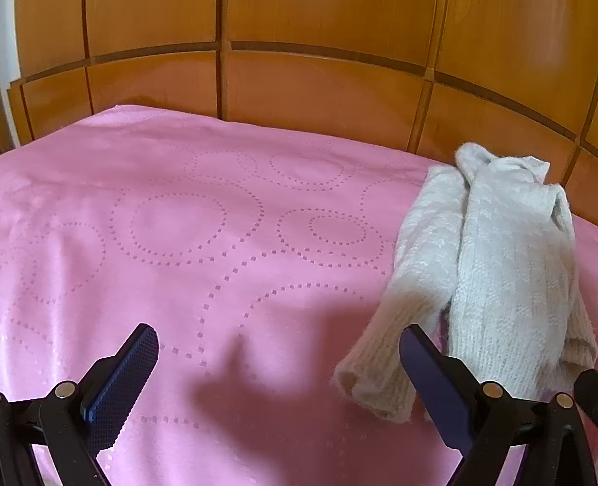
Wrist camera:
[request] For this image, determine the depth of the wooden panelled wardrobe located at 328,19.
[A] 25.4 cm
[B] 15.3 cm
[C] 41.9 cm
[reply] C
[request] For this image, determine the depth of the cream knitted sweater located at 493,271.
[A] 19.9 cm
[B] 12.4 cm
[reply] A
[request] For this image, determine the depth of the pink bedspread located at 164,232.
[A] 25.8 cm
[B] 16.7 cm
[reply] A
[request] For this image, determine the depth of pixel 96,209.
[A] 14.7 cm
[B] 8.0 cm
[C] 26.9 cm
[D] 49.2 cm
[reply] C
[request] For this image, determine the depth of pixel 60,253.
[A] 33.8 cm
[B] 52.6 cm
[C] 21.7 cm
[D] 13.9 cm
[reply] C
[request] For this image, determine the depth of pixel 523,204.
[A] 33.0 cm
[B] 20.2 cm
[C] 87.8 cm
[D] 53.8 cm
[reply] A
